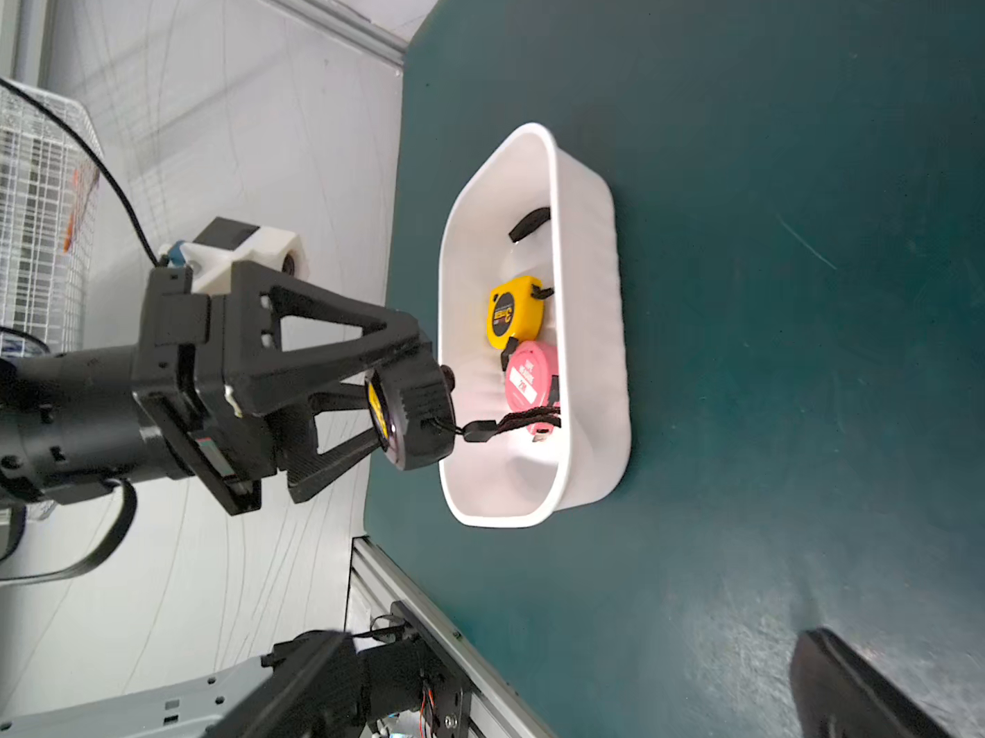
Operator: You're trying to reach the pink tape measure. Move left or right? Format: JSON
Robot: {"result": "left"}
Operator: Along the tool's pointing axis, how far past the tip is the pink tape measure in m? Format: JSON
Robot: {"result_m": 0.267}
